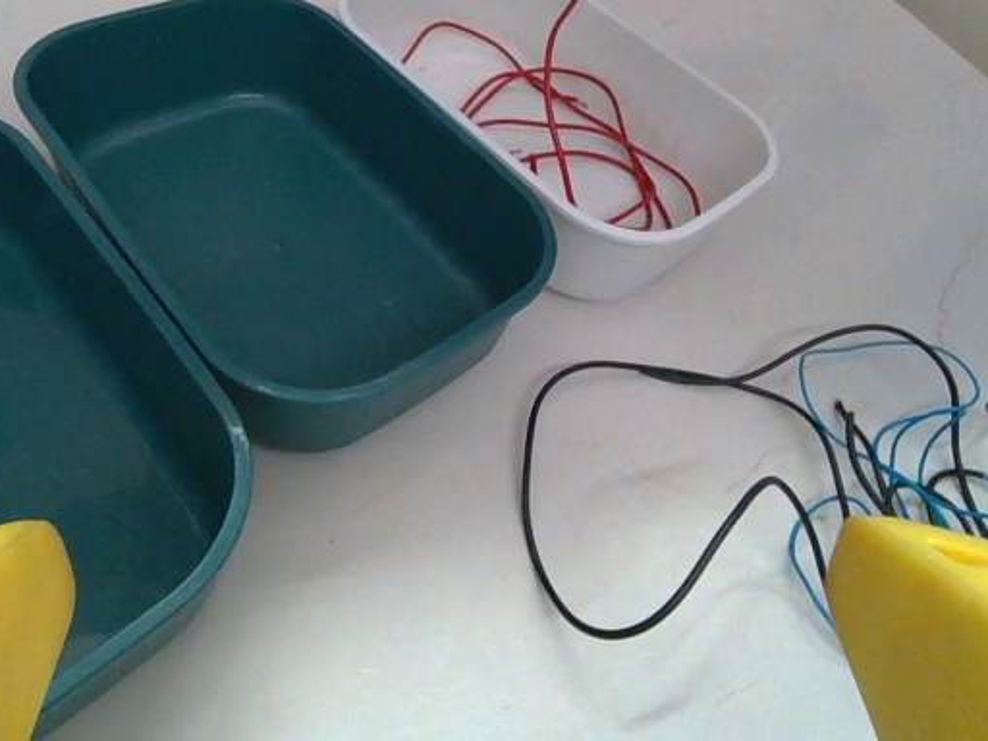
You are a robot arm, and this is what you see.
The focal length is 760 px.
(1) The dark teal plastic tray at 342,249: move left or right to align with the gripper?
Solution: right
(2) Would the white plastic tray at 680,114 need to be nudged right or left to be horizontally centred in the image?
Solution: left
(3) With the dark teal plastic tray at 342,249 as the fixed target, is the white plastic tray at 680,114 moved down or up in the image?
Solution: down
